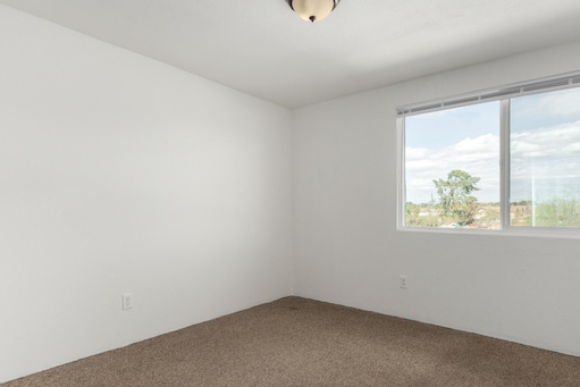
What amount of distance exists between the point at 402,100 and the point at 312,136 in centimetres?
122

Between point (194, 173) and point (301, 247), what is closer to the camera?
point (194, 173)

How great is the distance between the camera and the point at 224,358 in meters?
2.63

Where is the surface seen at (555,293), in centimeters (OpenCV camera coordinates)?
(212, 80, 271)

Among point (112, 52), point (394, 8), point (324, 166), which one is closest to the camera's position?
point (394, 8)

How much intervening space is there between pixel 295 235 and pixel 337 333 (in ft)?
5.44

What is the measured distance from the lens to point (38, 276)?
2.42 metres

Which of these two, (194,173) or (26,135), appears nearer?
(26,135)

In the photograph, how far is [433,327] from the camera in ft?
10.8

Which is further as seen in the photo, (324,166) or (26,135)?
(324,166)

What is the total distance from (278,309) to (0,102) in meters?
3.06

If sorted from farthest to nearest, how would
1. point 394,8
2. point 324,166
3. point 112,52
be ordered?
point 324,166, point 112,52, point 394,8

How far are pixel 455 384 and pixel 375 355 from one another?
2.01 feet

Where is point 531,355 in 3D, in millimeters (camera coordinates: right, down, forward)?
(1871, 1257, 2617)

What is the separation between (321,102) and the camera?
4.38 m

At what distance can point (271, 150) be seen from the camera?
4409mm

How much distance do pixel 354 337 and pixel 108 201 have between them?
2.39 meters

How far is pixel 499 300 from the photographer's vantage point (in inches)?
117

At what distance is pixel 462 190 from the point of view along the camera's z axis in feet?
11.0

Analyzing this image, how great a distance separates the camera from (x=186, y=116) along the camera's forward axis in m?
3.44

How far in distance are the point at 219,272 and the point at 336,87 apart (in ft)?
7.84

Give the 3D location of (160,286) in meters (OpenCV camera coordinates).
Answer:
(-1.18, 0.85, 3.15)

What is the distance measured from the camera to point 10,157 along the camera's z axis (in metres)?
2.35
